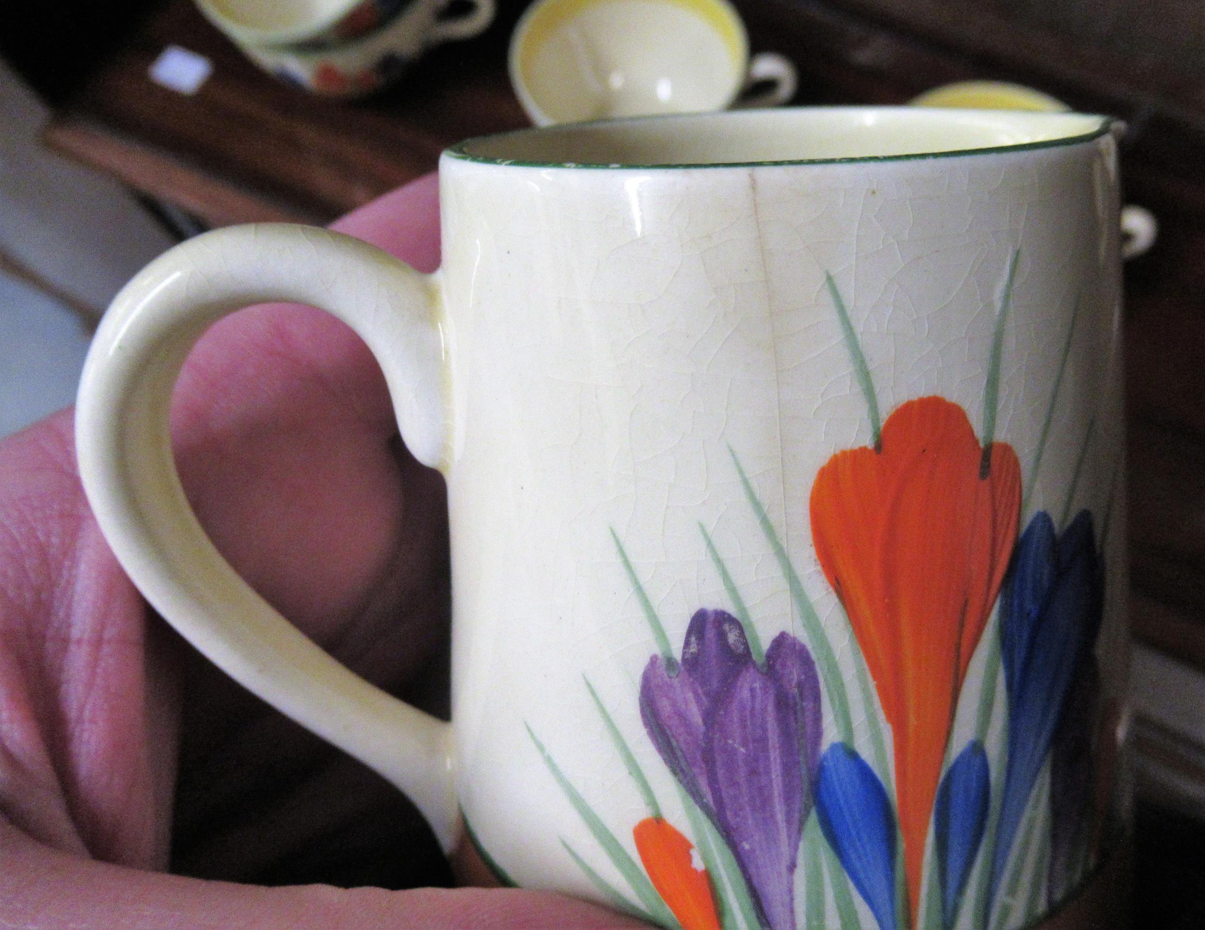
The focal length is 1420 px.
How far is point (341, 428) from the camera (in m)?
0.178
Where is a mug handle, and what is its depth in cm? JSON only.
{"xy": [171, 522], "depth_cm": 14.7}
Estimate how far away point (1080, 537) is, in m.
0.134
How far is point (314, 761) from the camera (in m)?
0.200
